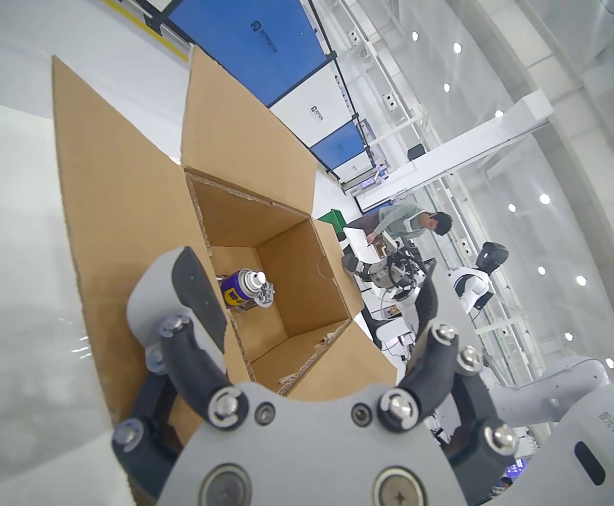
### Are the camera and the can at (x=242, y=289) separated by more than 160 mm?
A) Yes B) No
A

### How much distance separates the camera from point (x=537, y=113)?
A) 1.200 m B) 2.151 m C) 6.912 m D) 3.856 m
D

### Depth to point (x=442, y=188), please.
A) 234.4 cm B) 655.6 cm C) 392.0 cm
B

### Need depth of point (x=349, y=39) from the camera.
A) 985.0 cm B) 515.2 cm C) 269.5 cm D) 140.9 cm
B

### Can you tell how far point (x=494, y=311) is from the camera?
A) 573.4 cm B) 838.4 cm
A

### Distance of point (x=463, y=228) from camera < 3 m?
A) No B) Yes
A

